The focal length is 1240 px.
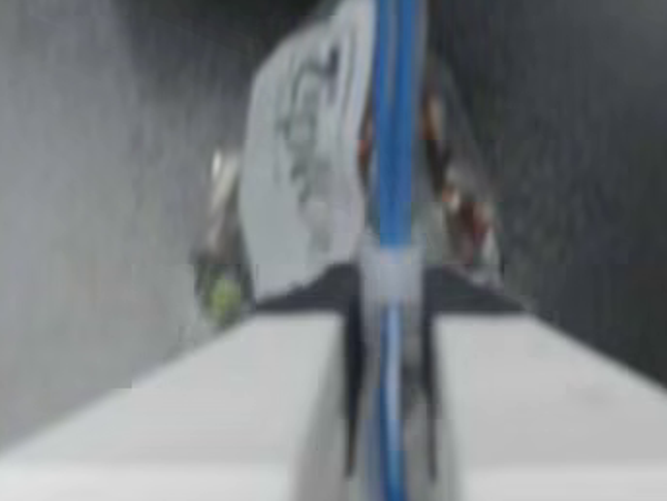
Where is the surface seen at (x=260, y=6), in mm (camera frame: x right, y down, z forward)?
(-19, -63, 318)

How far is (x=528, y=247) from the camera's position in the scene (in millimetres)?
307

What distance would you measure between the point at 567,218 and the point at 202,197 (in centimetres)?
9.1

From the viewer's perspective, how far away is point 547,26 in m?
0.32

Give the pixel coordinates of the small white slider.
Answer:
[384, 280]

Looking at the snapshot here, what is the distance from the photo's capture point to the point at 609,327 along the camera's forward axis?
0.30 meters

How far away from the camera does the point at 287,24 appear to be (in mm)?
317

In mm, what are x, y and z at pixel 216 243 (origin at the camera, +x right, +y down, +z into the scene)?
(-28, -2, 298)

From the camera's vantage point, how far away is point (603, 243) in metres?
0.31

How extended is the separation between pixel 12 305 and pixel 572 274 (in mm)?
136

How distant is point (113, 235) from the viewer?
300mm

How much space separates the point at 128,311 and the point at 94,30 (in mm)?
73

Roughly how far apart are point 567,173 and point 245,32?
0.09 metres

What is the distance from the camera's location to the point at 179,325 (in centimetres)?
29.6

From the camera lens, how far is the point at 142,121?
0.31 metres
